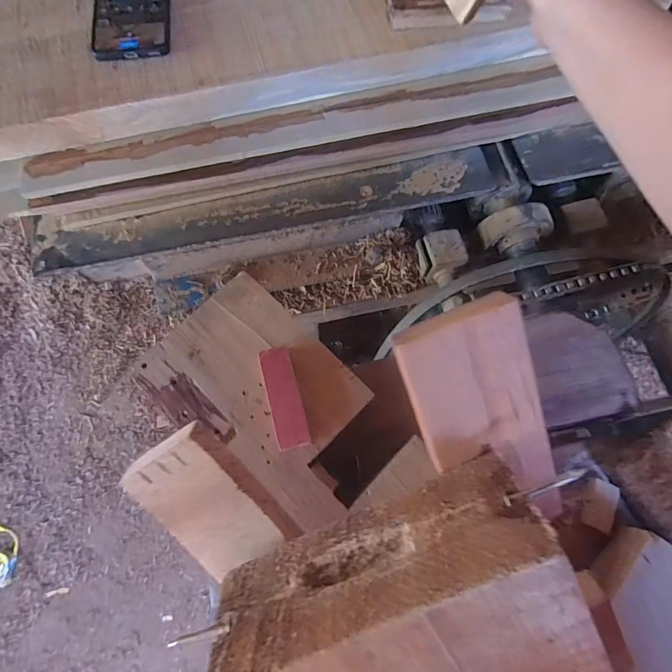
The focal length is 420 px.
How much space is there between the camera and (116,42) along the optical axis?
0.417m

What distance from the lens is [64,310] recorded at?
1.294 metres

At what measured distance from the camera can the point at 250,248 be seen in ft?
1.674

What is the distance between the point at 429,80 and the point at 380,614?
51.9cm

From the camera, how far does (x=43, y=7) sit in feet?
1.492

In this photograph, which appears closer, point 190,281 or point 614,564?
point 614,564

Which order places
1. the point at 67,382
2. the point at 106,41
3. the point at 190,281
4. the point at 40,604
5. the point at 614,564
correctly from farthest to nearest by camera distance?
1. the point at 67,382
2. the point at 40,604
3. the point at 190,281
4. the point at 106,41
5. the point at 614,564

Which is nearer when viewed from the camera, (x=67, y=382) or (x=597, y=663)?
(x=597, y=663)

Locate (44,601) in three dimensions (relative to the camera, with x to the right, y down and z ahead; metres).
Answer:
(-0.737, 0.666, 1.081)

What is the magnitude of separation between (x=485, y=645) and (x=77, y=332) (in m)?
1.463

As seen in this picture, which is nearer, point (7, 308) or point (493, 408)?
point (493, 408)

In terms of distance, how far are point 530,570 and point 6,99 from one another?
0.569m

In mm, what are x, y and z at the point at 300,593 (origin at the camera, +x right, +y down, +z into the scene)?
(-11, 75, 128)

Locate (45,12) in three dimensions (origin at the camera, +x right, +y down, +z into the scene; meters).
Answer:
(-0.328, -0.366, 0.450)

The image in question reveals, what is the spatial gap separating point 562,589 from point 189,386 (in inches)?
10.26

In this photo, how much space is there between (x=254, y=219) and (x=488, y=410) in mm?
419

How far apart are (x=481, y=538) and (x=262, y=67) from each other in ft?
1.543

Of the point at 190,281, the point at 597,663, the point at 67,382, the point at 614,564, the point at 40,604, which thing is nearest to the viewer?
the point at 597,663

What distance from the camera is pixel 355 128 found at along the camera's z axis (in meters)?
0.472

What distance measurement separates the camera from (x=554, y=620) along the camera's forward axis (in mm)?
114

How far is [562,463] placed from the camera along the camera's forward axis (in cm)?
34.0

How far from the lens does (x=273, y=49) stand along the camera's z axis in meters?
0.432

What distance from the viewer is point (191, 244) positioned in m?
0.488
